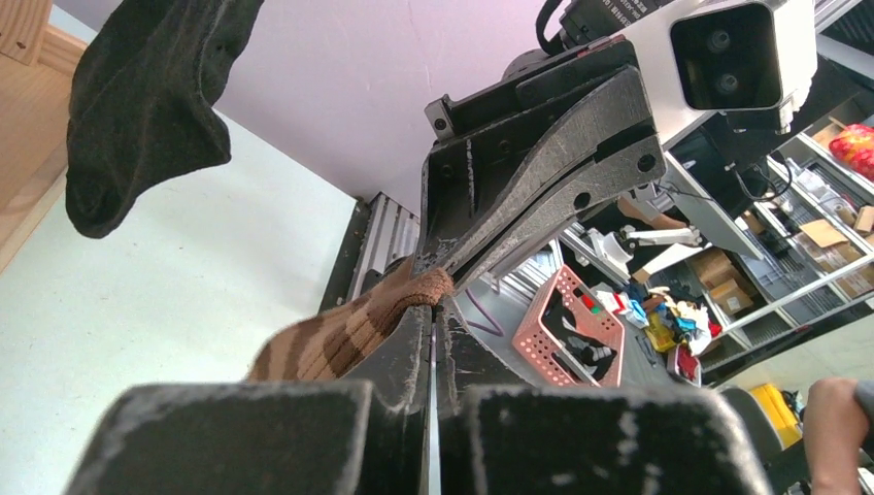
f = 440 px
### How far are you from the brown sock seen at (362,327)? Measure from the fingertips. (in cm)
2.6 centimetres

### Do we move right or left to line up with the black sock seen at (146,131)?
Left

### Ignoring left-right and up-down, how far ahead of the fingers along the gripper's axis is the black sock seen at (146,131)? (in cm)
13.1 centimetres

